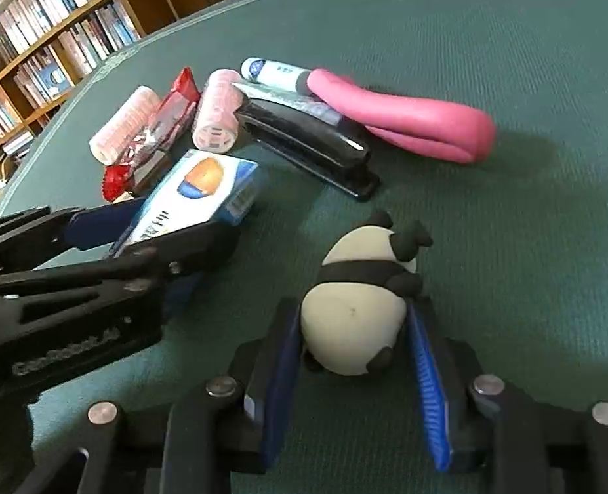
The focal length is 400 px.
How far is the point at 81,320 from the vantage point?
0.321ft

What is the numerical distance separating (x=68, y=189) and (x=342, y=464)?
323mm

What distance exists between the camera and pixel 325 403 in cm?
13.0

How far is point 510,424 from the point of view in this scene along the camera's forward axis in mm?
63

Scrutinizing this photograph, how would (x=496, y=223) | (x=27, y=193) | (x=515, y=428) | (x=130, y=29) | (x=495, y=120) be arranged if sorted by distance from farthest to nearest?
(x=130, y=29) → (x=27, y=193) → (x=495, y=120) → (x=496, y=223) → (x=515, y=428)

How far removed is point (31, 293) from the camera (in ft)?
0.363

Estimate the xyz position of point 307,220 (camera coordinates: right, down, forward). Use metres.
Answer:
(0.002, -0.012, 0.182)

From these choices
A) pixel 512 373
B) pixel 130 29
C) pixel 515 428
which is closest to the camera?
pixel 515 428

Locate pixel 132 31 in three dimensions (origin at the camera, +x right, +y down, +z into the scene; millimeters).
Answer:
(-622, -722, 1167)

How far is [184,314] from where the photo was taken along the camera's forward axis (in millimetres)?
178

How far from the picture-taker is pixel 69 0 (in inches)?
42.03

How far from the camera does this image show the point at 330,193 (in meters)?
0.187

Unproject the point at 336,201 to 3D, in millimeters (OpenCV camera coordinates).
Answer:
(15, -21, 182)

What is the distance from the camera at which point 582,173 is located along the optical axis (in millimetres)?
136

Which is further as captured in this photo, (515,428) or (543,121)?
(543,121)

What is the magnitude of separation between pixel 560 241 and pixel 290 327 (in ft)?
0.332

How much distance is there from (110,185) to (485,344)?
0.226 metres

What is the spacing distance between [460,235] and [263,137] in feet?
0.398

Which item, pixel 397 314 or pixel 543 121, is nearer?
pixel 397 314

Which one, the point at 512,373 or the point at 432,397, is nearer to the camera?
the point at 432,397

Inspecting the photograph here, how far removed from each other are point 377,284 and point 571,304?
6.8cm

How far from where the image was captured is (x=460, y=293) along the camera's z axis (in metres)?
0.133

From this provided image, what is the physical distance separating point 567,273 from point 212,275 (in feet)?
0.490
